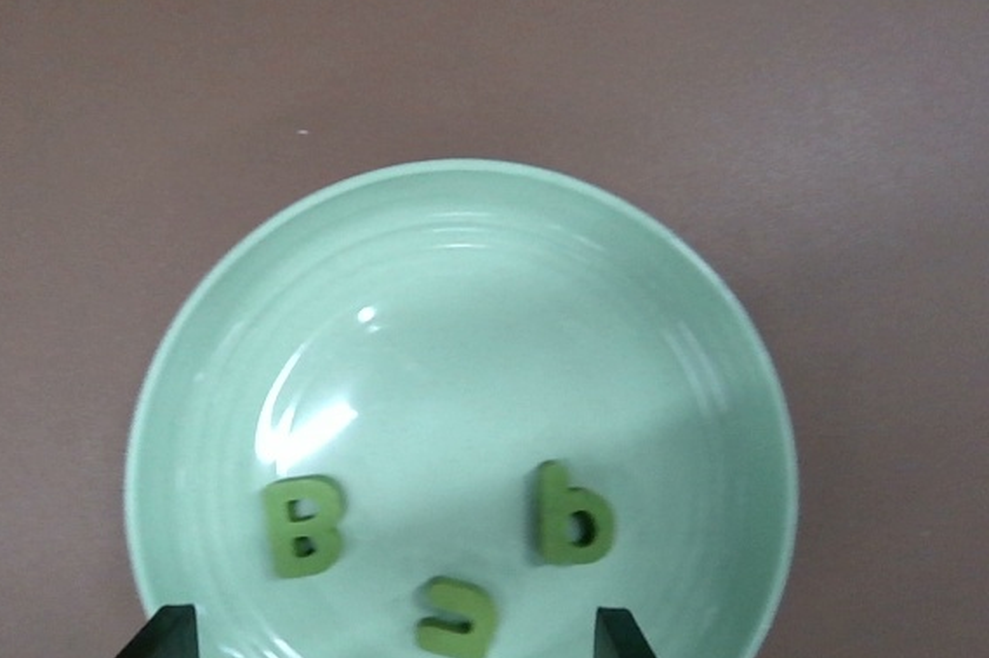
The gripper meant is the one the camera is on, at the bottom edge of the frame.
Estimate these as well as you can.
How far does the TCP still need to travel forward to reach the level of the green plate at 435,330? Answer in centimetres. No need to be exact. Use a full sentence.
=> Ignoring sideways offset, the green plate at 435,330 is ahead of the fingertips along the gripper's pointing direction by 6cm.
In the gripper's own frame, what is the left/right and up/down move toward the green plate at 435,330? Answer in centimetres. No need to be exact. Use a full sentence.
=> To line the gripper up with the green plate at 435,330 in its own frame, it should move 1cm right and 8cm up.
